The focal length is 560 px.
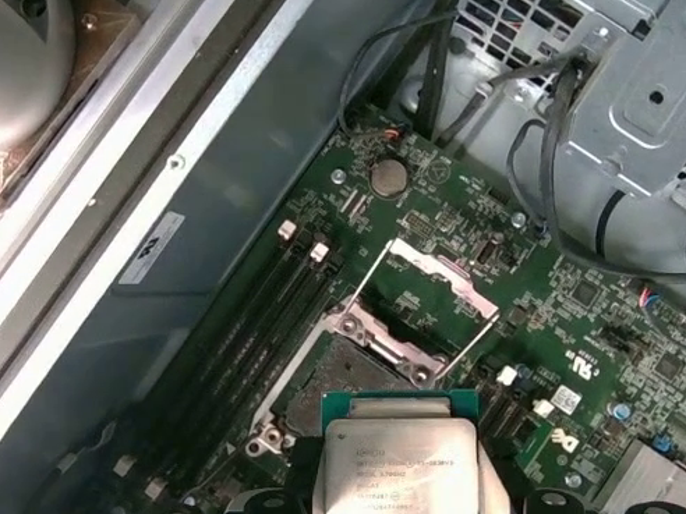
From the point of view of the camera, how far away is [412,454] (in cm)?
15.5

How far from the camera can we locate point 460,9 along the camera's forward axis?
28.3 centimetres

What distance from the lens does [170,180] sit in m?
0.157

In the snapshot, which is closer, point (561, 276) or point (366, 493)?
point (366, 493)

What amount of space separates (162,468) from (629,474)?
9.51 inches

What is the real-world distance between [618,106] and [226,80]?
0.155 meters

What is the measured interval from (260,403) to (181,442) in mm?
47

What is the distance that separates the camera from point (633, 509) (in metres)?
0.103

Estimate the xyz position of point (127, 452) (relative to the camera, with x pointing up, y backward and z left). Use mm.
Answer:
(-102, -297, 113)

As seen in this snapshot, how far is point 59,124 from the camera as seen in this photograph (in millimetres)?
338

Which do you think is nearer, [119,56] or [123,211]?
[123,211]

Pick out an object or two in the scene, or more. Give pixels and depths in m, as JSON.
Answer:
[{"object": "cpu", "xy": [395, 492], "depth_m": 0.154}]

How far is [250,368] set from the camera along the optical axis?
11.85 inches

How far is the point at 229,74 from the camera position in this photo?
0.157 metres

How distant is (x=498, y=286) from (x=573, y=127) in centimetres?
10.4

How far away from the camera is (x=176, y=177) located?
15.7cm

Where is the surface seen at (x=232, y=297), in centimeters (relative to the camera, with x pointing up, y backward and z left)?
(-2.2, -30.4, 6.0)

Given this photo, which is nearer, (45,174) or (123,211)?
(123,211)
